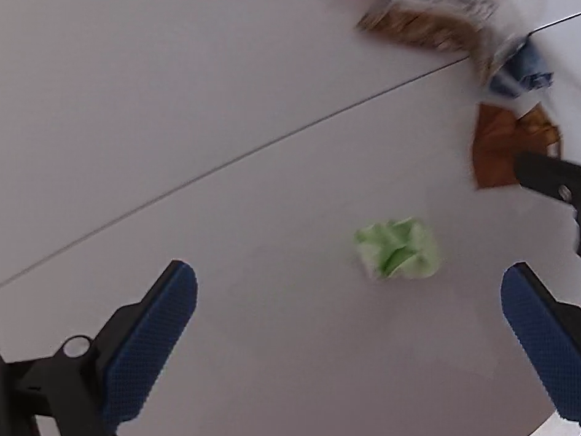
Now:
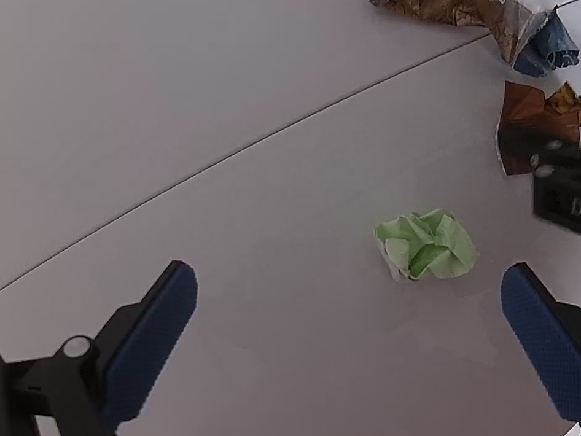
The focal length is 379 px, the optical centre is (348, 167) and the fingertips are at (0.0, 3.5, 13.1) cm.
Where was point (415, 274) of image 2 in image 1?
[386, 275]
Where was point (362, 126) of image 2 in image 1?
[346, 142]
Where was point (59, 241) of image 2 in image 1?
[66, 240]
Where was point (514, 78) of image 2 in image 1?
[488, 99]
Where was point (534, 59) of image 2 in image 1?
[508, 81]
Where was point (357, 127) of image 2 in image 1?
[341, 142]
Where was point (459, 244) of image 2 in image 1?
[427, 248]
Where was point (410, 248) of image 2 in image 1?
[383, 251]
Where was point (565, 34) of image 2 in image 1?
[538, 58]
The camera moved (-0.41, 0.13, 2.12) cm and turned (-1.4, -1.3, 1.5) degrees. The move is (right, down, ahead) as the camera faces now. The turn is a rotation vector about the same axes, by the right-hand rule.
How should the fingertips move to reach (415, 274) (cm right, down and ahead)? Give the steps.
Match in image 1: (386, 275)
Lens distortion: small
With the camera's turn undone = (386, 275) rotated by (1.4, 1.3, -1.5) degrees = (397, 264)
Shift in x = 397 - 415 = -18 px
Pixels from centre = 397 - 348 = 49 px
Depth = (focal length * move right - pixels from centre * move ahead) / shift = (379 * (-0.41) - 49 * 2.12) / (-18) = (-155.39 - 103.88) / (-18) = -259.27 / (-18) = 14.4 cm
Right of the camera ~ 2.7 cm
Down from the camera ~ 4.3 cm
Offset = (right, down, depth) - fingertips = (2.7, 4.3, 14.4) - (0.0, 3.5, 13.1) = (2.7, 0.8, 1.3) cm
Between the fingers? maybe
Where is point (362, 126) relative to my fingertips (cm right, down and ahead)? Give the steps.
Match in image 1: (346, 142)
Lens distortion: small
With the camera's turn undone = (346, 142) rotated by (1.4, 1.3, -1.5) degrees = (354, 133)
Shift in x = 354 - 362 = -8 px, too small to triangulate
Estimated depth ~ 19.0 cm
Right of the camera = (x - centre x) * depth / focal length = (362 - 348) * 19.0 / 379 = 0.7 cm
Down from the camera = (y - centre y) * depth / focal length = (126 - 167) * 19.0 / 379 = -2.1 cm
Offset = (right, down, depth) - fingertips = (0.7, -2.1, 19.0) - (0.0, 3.5, 13.1) = (0.7, -5.6, 5.9) cm
Between the fingers? no
